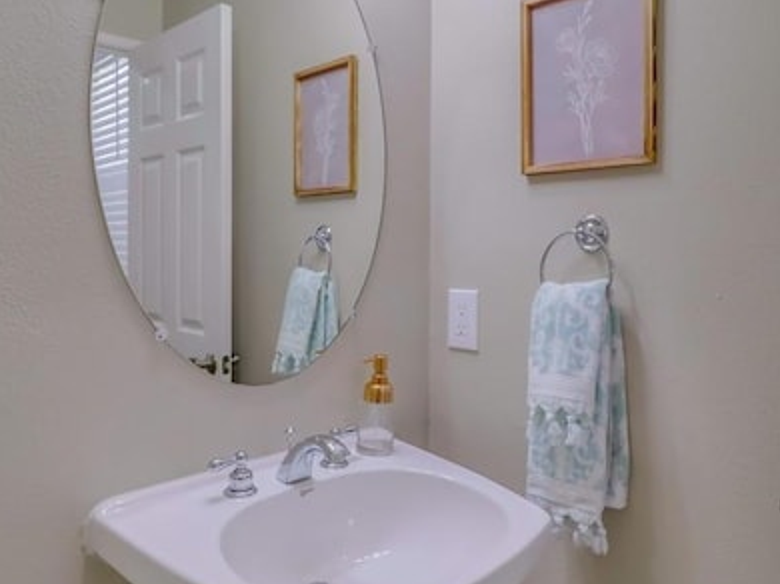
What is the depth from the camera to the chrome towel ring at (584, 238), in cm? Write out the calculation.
Edges: (538, 263), (613, 263)
Actual size across the view ~ 13.9 cm
Apparent size = 613 - 538 = 75 px
Focal length ~ 660 px
Depth = focal length * actual size / apparent size = 660 * 13.9 / 75 = 122.3 cm
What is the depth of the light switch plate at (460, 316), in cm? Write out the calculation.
Edges: (462, 288), (462, 351)
Actual size across the view ~ 13.9 cm
Apparent size = 351 - 288 = 63 px
Depth = focal length * actual size / apparent size = 660 * 13.9 / 63 = 145.6 cm
